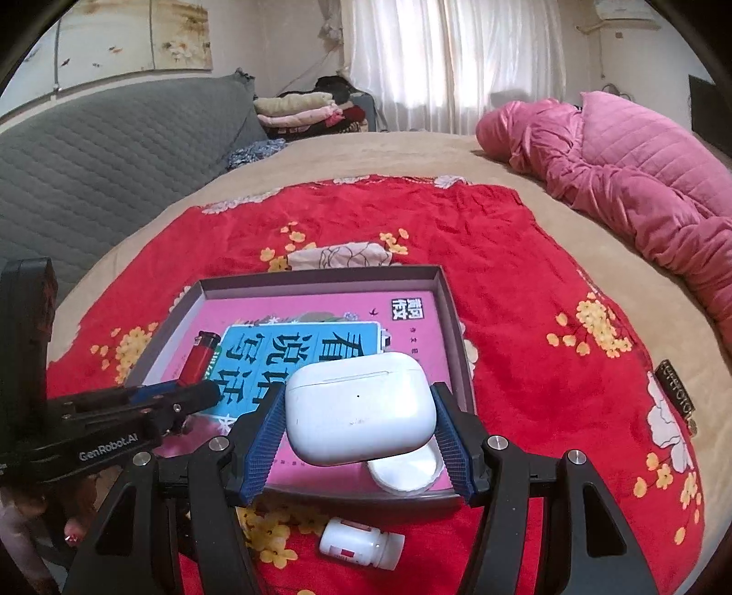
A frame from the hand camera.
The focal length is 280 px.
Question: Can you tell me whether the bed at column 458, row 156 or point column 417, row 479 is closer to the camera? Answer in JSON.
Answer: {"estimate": "point column 417, row 479"}

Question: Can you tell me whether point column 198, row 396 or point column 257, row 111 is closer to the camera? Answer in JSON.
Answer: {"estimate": "point column 198, row 396"}

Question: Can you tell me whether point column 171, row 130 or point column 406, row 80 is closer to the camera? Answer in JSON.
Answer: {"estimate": "point column 171, row 130"}

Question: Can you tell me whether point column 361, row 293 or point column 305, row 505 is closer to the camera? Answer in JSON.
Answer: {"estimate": "point column 305, row 505"}

